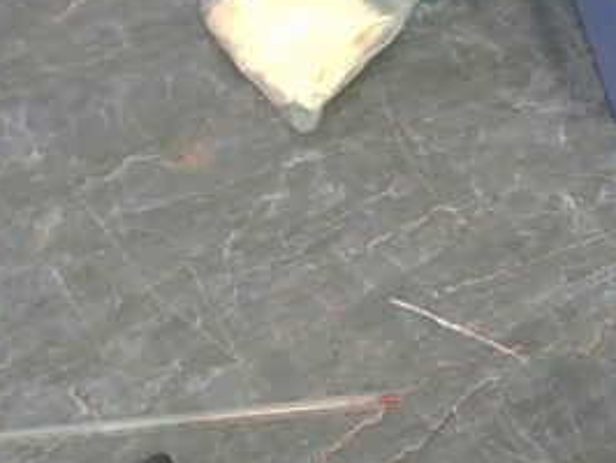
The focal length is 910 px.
Q: what depth is the spot at (89, 387) at
A. 42.0 cm
B. 65.8 cm
C. 161.9 cm
D. 103.2 cm
A: A
Q: Range to the spot at (429, 371)?
A. 25.3 cm
B. 40.1 cm
A: B
Q: From the camera's viewpoint, is the spot at (56, 45) closer in than the spot at (174, 392)?
A. Yes
B. No
A: B
Q: Is the spot at (191, 272) less than 30 cm out from the lens?
A. No
B. Yes
A: A
Q: 30 cm — is the spot at (554, 112) closer than that to the camera?
A. No
B. Yes
A: A
Q: From this vantage point, how far off is the spot at (448, 422)?
A. 68.0 cm
B. 38.6 cm
A: B
